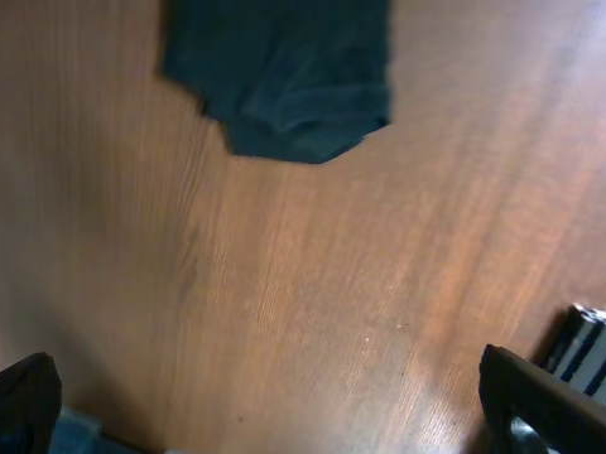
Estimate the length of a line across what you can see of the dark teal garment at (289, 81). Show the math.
True size ≈ 15.9 cm
Opposite edges: (174, 81), (386, 81)
Size in pixels = 386 - 174 = 212 px
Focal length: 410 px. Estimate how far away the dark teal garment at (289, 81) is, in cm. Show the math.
Distance from the camera = focal length * true size / size in pixels = 410 * 15.9 / 212 = 30.8 cm
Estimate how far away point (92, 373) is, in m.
0.517
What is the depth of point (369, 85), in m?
0.282
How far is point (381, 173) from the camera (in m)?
0.329
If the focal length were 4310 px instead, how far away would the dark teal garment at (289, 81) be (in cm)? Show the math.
Distance from the camera = focal length * true size / size in pixels = 4310 * 15.9 / 212 = 323.2 cm
